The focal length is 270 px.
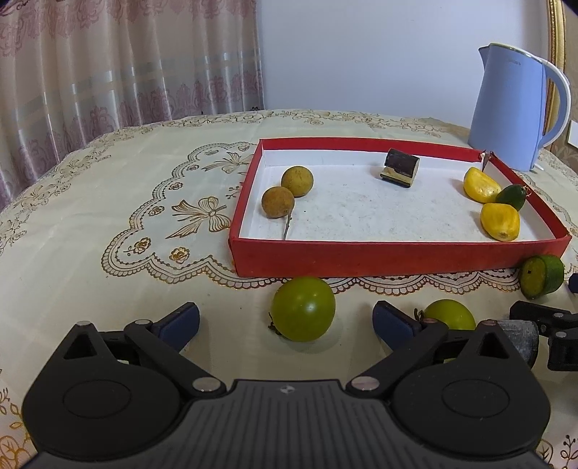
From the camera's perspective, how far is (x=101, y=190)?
0.30 meters

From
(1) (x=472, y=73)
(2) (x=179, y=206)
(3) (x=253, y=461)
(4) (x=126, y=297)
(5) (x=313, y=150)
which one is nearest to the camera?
(3) (x=253, y=461)

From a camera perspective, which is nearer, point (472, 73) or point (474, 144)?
point (474, 144)

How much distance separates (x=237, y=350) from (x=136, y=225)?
171mm

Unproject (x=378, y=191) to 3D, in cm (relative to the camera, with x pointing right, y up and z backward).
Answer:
(9.3, 5.0, -26.3)

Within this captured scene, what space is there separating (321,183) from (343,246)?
13.4 centimetres

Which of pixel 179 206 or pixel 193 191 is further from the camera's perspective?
pixel 193 191

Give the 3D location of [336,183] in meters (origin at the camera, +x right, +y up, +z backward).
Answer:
(0.052, 0.059, -0.275)

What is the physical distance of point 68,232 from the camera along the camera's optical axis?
23.2cm

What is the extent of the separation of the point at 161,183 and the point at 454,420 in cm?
34.1

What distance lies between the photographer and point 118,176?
0.34 m

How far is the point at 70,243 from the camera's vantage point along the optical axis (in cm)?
21.6

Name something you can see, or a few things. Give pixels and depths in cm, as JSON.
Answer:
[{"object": "red tray", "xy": [361, 258], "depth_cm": 16.3}, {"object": "green round fruit", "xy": [303, 314], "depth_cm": 12.9}, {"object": "cream embroidered cloth", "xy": [108, 224], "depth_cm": 24.1}]

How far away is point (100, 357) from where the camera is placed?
0.06 meters

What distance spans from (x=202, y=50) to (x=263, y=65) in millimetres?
342

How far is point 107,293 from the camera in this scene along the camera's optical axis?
0.17 metres

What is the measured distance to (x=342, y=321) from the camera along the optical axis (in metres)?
0.15

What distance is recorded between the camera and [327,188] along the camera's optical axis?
0.27m
